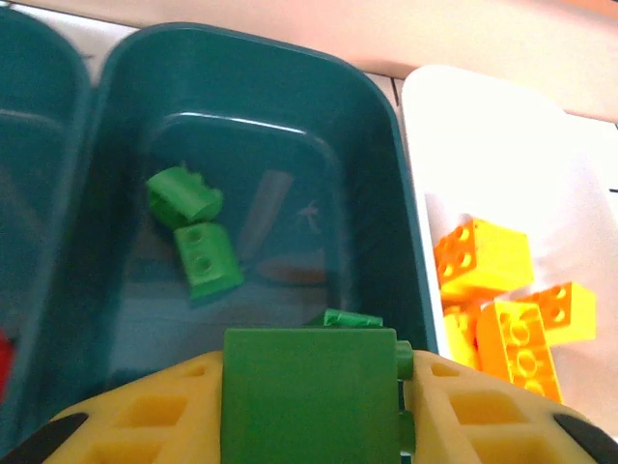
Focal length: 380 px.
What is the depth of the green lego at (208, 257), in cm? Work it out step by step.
True span ≈ 3.9 cm
Endpoints: (198, 223), (218, 291)
Span in the image = √((218 - 198)² + (291 - 223)²) = 71 px
Distance from the camera = focal length × true span / span in the image = 380 × 3.9 / 71 = 20.9 cm
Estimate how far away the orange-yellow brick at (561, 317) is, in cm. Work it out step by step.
True span ≈ 3.5 cm
Endpoints: (554, 286), (567, 341)
Span in the image = √((567 - 554)² + (341 - 286)²) = 57 px
Distance from the camera = focal length × true span / span in the image = 380 × 3.5 / 57 = 23.3 cm
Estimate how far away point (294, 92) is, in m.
0.253
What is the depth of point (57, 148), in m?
0.221
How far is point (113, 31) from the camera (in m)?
0.276
